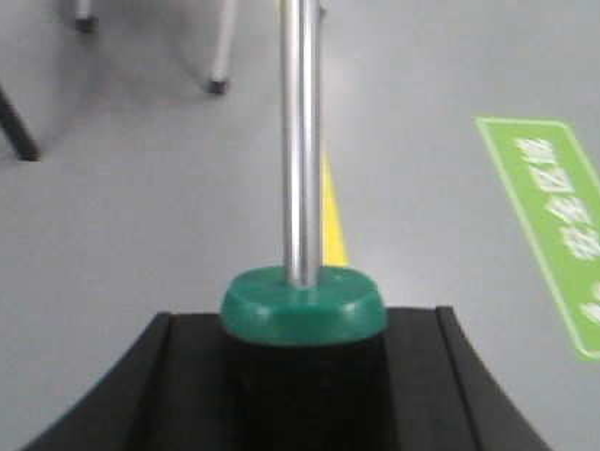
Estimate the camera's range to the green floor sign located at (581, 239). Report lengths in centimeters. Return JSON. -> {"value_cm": 168}
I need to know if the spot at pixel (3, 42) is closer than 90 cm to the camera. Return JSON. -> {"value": false}
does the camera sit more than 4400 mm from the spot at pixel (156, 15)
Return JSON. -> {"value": false}
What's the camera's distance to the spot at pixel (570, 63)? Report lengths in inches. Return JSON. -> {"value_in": 87}
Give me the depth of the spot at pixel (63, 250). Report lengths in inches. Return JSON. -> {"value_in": 56}
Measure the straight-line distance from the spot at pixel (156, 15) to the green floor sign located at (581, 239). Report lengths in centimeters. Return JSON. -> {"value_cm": 127}
